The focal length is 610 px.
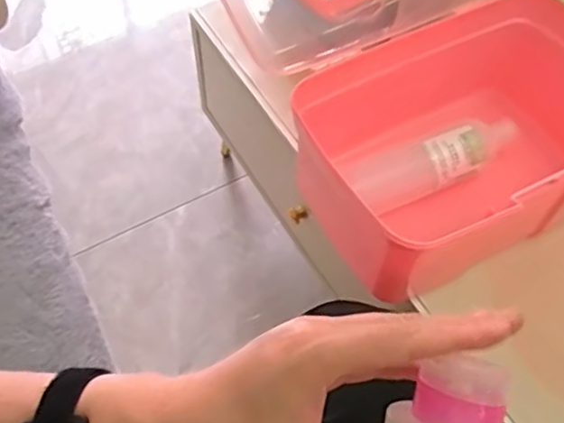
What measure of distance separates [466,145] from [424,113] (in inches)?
4.07

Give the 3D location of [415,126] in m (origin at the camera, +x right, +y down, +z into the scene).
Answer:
(0.159, -0.102, 0.749)

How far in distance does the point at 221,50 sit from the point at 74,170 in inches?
17.72

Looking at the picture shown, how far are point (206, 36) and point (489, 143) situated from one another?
1.354 ft

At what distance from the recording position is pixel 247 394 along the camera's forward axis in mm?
269

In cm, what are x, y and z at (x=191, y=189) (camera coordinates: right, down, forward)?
(-16.4, -3.9, 110.1)

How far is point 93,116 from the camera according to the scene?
119.6 centimetres

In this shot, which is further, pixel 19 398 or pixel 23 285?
pixel 23 285

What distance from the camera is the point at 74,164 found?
113.1cm

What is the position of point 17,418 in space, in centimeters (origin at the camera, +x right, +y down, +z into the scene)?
(-12.8, 10.0, 29.0)

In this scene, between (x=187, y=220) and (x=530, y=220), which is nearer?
(x=530, y=220)

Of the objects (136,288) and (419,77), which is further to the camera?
(136,288)

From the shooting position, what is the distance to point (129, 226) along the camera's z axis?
1.07 m

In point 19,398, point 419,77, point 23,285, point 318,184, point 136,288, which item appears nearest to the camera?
point 19,398

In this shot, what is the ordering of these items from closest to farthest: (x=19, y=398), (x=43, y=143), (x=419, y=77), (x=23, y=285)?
(x=19, y=398), (x=23, y=285), (x=419, y=77), (x=43, y=143)

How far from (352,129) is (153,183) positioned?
537 mm

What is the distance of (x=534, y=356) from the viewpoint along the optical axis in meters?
0.61

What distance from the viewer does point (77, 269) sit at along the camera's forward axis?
65.1 cm

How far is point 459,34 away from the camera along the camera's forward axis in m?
0.66

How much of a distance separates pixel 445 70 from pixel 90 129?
0.75m

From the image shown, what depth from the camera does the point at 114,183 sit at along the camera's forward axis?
112.0 centimetres

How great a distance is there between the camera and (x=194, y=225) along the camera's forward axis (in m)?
1.07

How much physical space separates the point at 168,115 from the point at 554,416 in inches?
33.72
